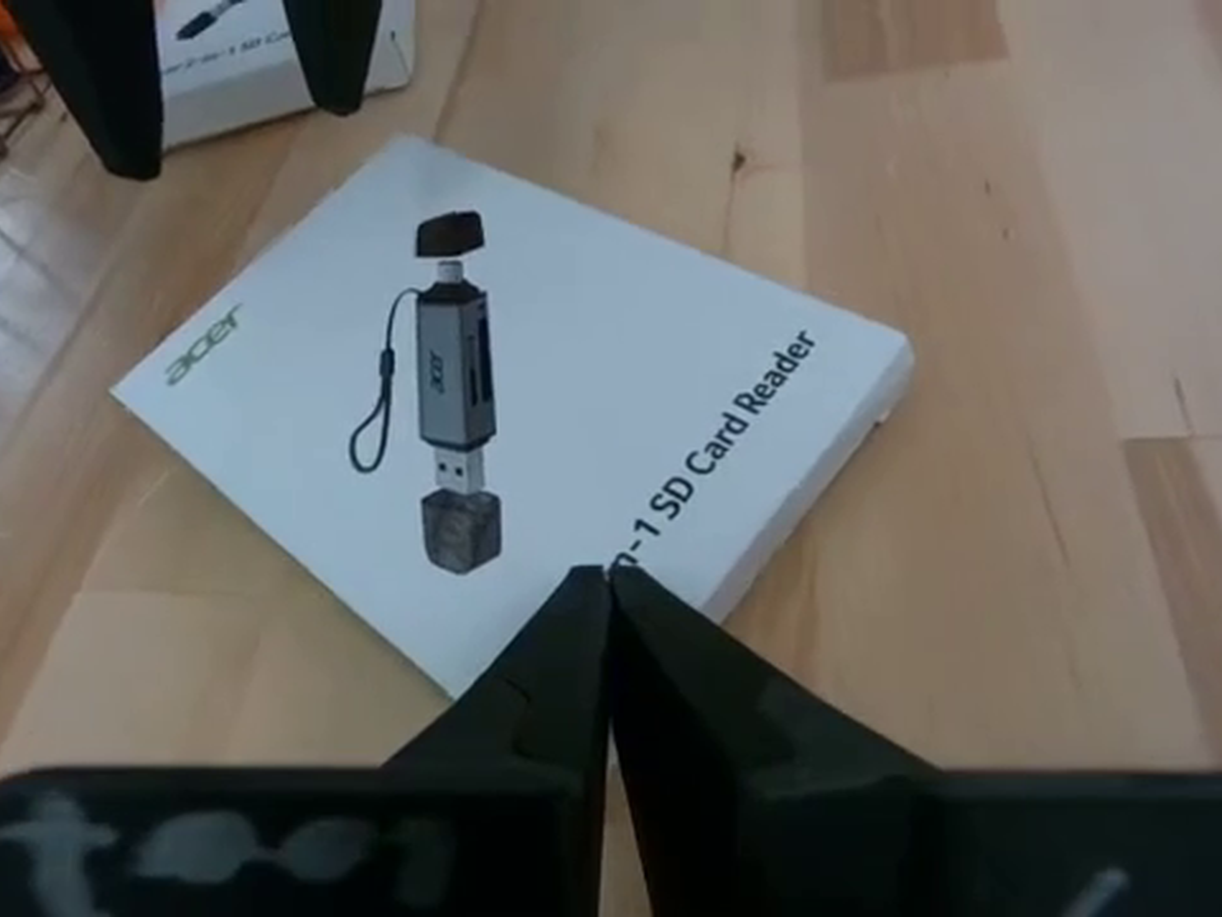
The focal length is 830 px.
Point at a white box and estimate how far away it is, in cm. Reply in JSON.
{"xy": [647, 334], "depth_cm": 13.3}
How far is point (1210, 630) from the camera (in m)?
0.104
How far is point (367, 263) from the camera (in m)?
0.159
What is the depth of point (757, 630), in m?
0.118
